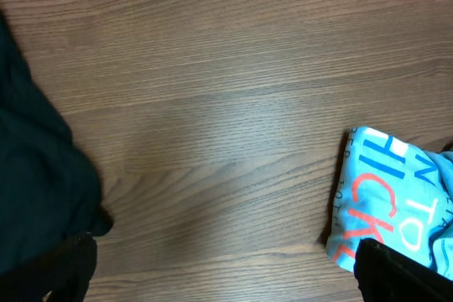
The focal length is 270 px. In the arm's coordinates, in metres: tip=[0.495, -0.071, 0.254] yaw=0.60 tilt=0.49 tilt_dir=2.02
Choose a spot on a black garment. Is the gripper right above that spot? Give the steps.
Black garment: at (29, 194)
Where the gripper would land: (210, 184)
Gap right in the image ≈ -0.207 m
Gap up in the image ≈ -0.010 m
Image right, in the arm's axes = (cos(yaw), sin(yaw)) = (cos(0.60), sin(0.60)) = (0.825, 0.565)
Image up, in the arm's axes = (-sin(yaw), cos(yaw)) = (-0.565, 0.825)
Move = gap right · image right + gap up · image up = -0.207 · (0.825, 0.565) + (-0.010) · (-0.565, 0.825) = (-0.165, -0.125) m
New position = tip + move = (0.495, -0.071) + (-0.165, -0.125) = (0.330, -0.196) m
Distance to move = √((-0.165)² + (-0.125)²) = 0.207 m
Lined up (within 0.02 m)? 0.207 ≥ 0.02, so no
